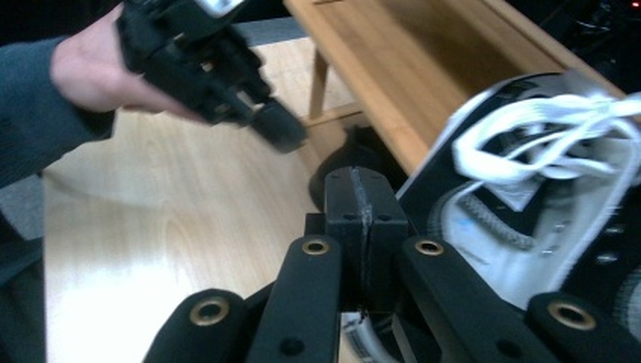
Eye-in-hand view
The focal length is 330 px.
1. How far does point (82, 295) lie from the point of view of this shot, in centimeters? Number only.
32.9
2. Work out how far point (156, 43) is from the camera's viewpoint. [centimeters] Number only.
18.5
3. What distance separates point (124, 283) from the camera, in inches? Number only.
13.4
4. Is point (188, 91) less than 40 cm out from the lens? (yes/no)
yes
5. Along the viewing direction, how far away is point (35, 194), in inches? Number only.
15.8
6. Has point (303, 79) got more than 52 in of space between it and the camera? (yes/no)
no
